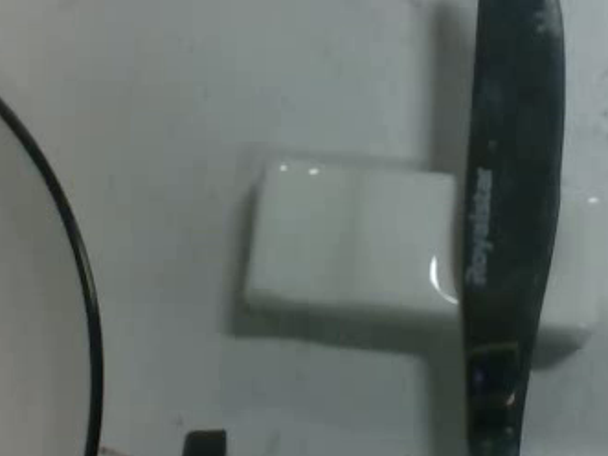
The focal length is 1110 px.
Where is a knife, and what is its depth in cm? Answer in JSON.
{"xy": [515, 120], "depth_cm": 22.0}
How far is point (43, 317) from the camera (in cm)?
23.3
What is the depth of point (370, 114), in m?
0.242
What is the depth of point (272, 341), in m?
0.233
